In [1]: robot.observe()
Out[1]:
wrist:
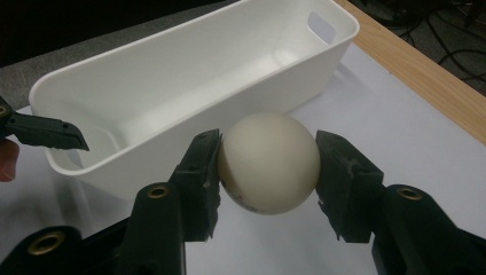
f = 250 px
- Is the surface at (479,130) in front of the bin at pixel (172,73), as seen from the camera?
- No.
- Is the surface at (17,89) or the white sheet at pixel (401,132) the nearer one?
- The white sheet at pixel (401,132).
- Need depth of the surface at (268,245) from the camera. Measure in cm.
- Around 22.6 cm.
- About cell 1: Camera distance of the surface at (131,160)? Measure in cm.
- Around 18.0 cm.
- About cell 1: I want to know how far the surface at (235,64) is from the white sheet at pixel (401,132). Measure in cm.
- Around 21.5 cm.
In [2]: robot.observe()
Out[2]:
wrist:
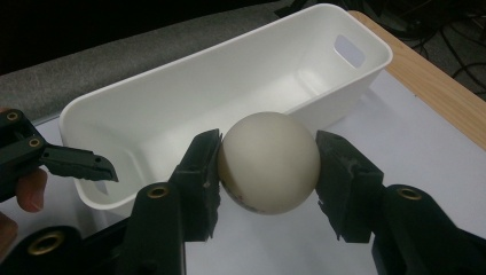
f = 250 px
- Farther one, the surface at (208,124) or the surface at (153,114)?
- The surface at (208,124).
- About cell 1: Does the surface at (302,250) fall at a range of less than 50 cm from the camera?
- Yes.
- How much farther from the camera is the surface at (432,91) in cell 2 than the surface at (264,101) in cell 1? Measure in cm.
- 12.7 cm.
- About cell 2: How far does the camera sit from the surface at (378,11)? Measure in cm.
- Around 117.5 cm.
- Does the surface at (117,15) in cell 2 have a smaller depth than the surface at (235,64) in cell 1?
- No.
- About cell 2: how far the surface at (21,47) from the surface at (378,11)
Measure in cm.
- Around 152.7 cm.
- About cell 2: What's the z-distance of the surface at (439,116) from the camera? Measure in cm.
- Around 31.0 cm.
